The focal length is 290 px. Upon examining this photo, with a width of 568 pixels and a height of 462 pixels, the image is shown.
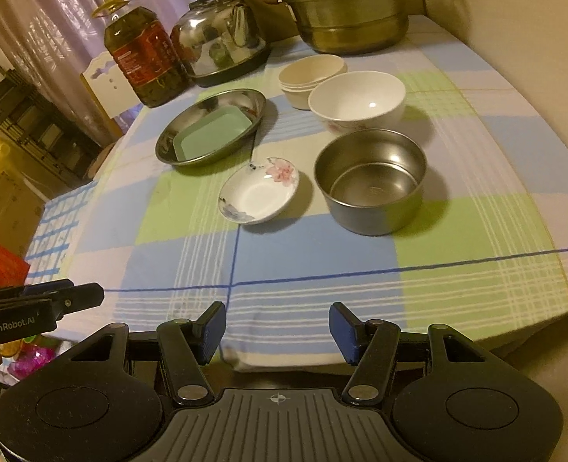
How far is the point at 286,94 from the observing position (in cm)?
44.0

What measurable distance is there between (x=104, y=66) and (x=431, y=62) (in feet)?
5.344

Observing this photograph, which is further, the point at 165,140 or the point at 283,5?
the point at 283,5

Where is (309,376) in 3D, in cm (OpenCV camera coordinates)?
(2.3, 13.0, 23.6)

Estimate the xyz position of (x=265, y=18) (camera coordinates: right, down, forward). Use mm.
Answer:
(-46, -580, 642)

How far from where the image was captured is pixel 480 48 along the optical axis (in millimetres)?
405

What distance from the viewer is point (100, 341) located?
0.072 metres

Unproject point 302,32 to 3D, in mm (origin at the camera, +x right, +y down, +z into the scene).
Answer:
(44, -440, 539)

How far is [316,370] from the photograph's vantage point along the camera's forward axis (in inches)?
9.08

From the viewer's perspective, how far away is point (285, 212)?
0.334 meters

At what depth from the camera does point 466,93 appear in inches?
14.01

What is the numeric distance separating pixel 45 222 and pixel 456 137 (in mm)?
1808

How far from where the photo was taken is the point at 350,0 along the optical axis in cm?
40.6

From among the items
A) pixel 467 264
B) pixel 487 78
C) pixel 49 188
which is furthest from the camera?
pixel 49 188

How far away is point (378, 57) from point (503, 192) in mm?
387

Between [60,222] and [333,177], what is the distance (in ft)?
4.680

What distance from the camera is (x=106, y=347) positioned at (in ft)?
0.238

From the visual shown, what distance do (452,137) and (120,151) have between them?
68.5cm

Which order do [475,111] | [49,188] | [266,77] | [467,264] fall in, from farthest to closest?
1. [49,188]
2. [266,77]
3. [475,111]
4. [467,264]

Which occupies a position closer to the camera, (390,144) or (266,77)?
(390,144)

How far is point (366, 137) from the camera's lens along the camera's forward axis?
0.302m

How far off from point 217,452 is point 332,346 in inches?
8.23

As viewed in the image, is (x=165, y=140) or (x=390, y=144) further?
(x=165, y=140)
